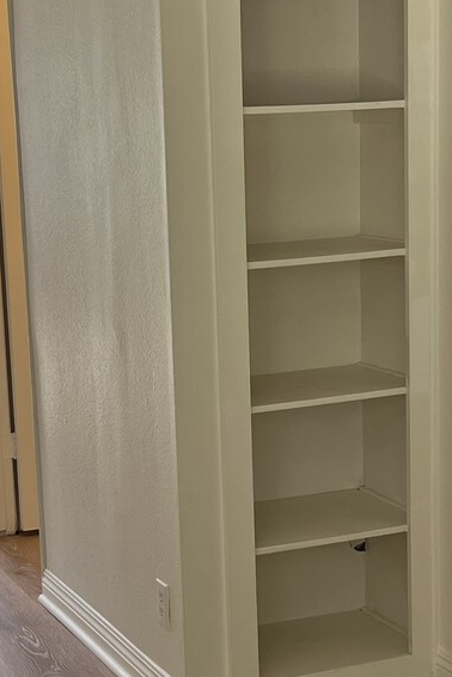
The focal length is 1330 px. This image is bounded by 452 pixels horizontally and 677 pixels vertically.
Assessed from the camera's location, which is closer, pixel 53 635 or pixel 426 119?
pixel 426 119

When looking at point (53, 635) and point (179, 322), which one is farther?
point (53, 635)

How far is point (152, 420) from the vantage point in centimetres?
339

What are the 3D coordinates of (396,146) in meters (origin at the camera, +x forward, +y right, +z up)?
(3.50, 0.45, 0.50)

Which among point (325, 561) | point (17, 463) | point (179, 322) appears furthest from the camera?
point (17, 463)

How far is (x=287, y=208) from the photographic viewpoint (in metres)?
3.58

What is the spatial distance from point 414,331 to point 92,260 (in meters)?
0.94

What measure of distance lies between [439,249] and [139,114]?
83 cm

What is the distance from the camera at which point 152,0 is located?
3.13 metres

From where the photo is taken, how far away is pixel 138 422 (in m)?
3.50

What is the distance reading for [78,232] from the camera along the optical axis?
382 cm

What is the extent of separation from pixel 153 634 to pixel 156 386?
679mm

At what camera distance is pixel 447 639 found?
3.48 m

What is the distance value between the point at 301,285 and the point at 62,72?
0.92m

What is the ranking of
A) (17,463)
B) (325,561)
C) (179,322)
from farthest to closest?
(17,463), (325,561), (179,322)

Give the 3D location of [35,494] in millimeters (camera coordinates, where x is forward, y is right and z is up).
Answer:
(5098, -736, -602)

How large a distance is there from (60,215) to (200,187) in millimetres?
883

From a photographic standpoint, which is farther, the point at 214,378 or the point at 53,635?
the point at 53,635

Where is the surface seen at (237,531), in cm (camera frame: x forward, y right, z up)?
(330, 3, -48)

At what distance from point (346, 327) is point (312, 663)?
0.93 metres

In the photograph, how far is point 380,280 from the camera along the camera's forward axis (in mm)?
3619

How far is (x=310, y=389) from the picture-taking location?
3459 millimetres

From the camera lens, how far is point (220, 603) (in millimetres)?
3327
